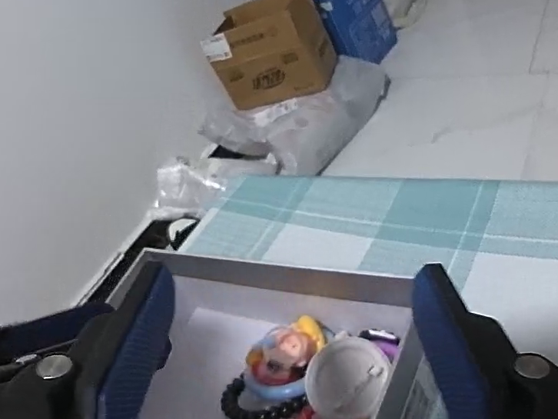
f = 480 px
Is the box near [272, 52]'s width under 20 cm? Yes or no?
no
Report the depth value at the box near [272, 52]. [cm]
approximately 109.2 cm
